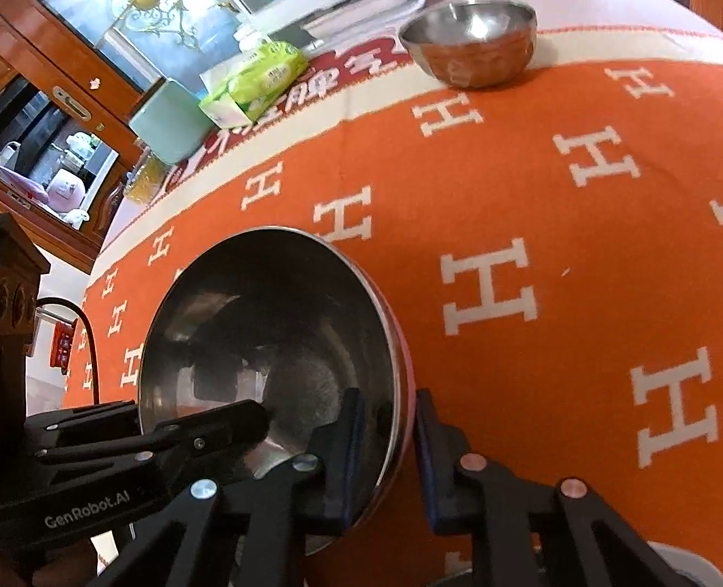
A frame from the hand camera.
Operator: depth from camera for the spot at pixel (460,555)
Use cm.
Robot: around 10.8 centimetres
Operator: Between the spot at pixel (273,439) and the spot at pixel (579,308), which is at greater depth?
Robot: the spot at pixel (273,439)
Operator: Would you say the spot at pixel (593,460) is behind the spot at pixel (348,138), depth-wise, from the camera's view?
Robot: nope
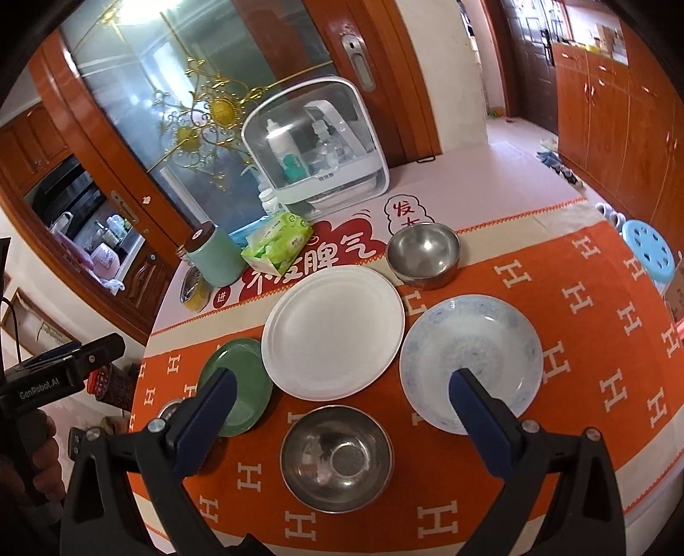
Operator: depth from camera for the spot at pixel (324,350)
Use cm.
Robot: around 38.2 centimetres
Operator: Between the spot at pixel (292,101) and the spot at pixel (199,286), which is at greater depth?
Robot: the spot at pixel (199,286)
Operator: Would you say the spot at pixel (548,237) is behind the spot at pixel (156,267), depth-wise, from the camera's view?
Robot: nope
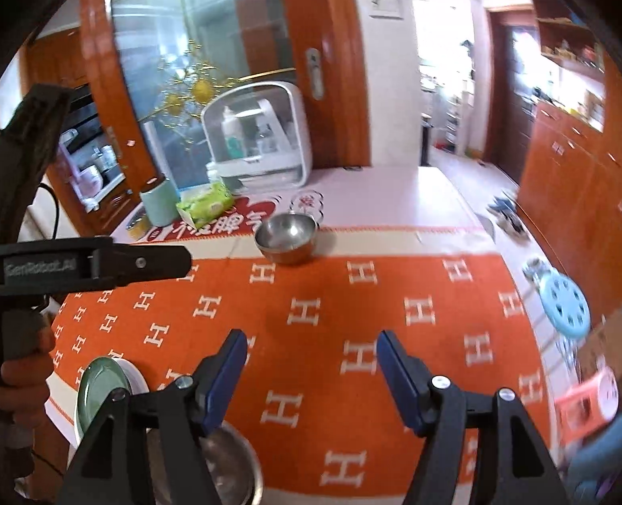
Operator: depth from camera for the spot at pixel (313,430)
Use cm.
Robot: around 22.8 centimetres
Operator: Between the spot at pixel (421,279) and the spot at pixel (415,346), which is at greater depth?
Robot: the spot at pixel (421,279)
Operator: Would you say the spot at pixel (376,319) is behind the spot at pixel (225,194), depth-wise, from the camera's view?
Robot: nope
